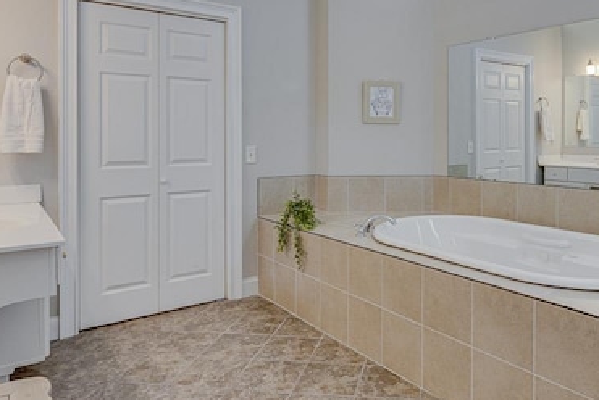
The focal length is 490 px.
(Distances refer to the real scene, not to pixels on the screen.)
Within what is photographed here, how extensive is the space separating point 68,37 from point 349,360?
2.33 m

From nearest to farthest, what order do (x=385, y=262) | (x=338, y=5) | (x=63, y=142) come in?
(x=385, y=262) → (x=63, y=142) → (x=338, y=5)

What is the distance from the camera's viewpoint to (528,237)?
2.74 m

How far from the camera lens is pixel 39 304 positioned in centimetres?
226

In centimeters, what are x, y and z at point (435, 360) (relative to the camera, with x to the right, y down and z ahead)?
(60, 71, 212)

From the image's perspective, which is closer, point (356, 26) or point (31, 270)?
point (31, 270)

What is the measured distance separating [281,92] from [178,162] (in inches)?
35.3

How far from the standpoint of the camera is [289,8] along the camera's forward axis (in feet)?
12.0

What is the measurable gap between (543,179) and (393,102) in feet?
4.14

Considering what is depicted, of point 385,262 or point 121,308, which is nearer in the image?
point 385,262

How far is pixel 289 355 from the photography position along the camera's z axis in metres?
2.65

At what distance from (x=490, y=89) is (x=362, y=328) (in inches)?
73.0

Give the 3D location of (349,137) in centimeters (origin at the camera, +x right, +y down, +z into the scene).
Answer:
(39, -47, 367)

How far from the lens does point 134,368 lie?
2618 mm

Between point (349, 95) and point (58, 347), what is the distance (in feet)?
7.84

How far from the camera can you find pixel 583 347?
4.92 ft

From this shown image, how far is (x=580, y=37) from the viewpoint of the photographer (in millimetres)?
2628

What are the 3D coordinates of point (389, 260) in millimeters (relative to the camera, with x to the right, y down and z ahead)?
(452, 295, 2382)

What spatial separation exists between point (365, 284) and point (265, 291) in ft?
3.93

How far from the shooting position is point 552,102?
2859 mm

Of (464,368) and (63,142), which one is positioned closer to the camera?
(464,368)

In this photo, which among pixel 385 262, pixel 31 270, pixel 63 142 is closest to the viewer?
pixel 31 270

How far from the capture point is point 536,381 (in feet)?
5.45
